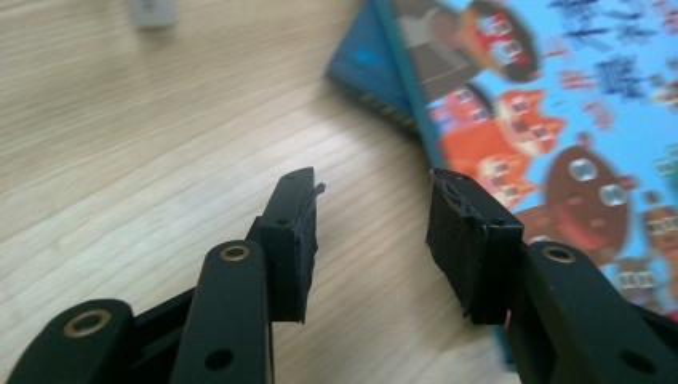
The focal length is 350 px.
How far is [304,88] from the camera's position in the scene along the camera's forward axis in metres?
0.146

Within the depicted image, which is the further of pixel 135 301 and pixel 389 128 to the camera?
pixel 389 128

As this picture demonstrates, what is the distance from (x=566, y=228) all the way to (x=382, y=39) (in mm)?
103

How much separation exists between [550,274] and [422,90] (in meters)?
0.092

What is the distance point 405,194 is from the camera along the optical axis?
143 mm

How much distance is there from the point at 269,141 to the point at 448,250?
0.261 feet

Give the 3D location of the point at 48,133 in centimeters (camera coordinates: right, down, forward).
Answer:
(-9.7, -2.0, 11.5)

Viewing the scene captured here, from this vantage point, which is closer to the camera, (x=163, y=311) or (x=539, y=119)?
(x=163, y=311)

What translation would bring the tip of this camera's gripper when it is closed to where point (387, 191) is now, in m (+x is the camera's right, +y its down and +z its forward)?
(0.010, -0.002, 0.030)

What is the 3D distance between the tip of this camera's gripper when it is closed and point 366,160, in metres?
0.035

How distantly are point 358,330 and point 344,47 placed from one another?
0.108m

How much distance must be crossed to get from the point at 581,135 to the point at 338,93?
0.103 m

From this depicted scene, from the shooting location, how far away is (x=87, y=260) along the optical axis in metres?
0.108

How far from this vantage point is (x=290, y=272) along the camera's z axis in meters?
0.074

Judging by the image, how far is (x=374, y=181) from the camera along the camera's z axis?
0.142 m

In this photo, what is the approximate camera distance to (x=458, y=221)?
83mm

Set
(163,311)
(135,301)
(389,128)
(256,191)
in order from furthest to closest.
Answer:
(389,128), (256,191), (135,301), (163,311)

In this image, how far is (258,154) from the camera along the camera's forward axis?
0.434 ft

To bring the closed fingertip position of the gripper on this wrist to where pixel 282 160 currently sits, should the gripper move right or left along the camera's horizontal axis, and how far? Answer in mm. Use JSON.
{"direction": "left", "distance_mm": 32}

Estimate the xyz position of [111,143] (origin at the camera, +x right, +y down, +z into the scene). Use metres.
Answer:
(-0.079, -0.017, 0.120)

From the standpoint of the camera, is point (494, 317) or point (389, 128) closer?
point (494, 317)

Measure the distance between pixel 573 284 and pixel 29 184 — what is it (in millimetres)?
149

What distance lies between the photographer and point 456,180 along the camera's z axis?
0.093 meters

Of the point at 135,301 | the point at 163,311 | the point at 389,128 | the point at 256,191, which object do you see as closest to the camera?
the point at 163,311

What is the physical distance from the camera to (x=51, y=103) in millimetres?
119

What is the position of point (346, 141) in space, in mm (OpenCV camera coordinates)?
(3, -21, 144)

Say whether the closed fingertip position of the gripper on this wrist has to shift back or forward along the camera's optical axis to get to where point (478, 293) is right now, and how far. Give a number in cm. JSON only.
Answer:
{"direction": "back", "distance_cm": 3.6}
